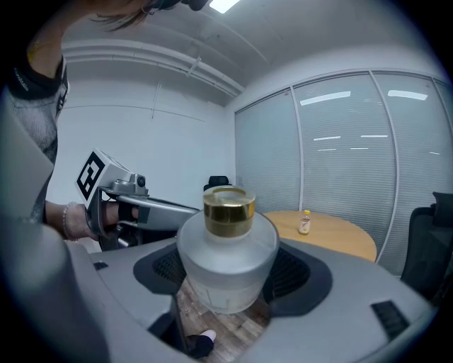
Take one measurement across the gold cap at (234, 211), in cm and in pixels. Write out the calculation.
True size ~ 2.7 cm
Opposite edges: (204, 211), (253, 211)
Size in the image = 253 - 204 = 49 px
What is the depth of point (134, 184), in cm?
13.1
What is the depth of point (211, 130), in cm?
184.1
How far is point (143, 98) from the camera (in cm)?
106.1
